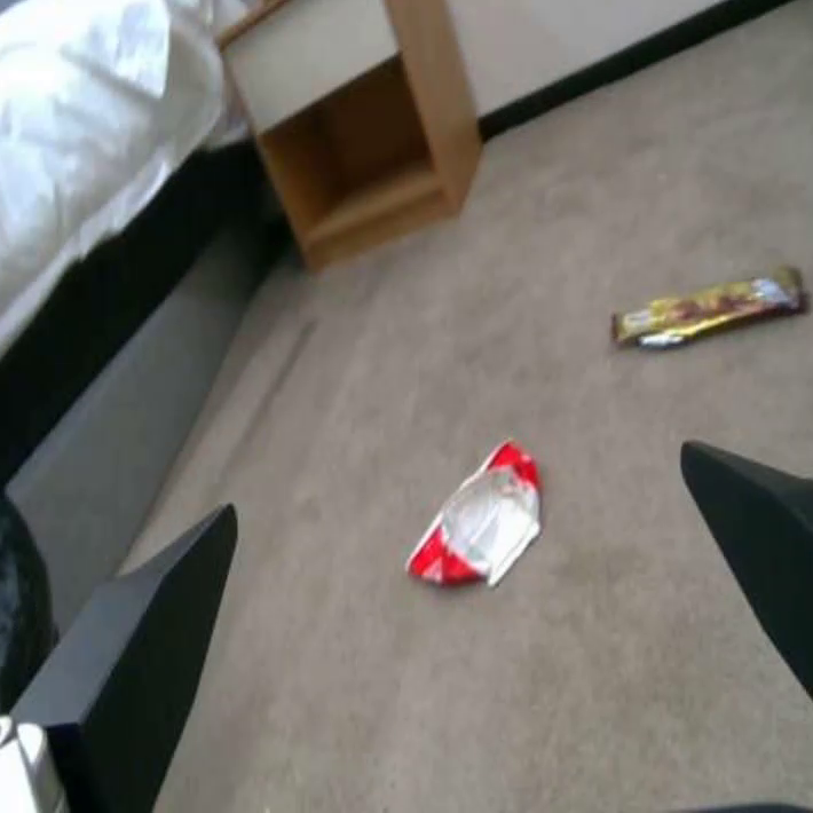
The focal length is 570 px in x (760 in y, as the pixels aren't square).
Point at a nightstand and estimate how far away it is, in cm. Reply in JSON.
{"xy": [342, 133], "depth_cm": 148.4}
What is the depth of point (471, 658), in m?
0.510
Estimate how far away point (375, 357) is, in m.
0.957
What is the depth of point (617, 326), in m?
0.698
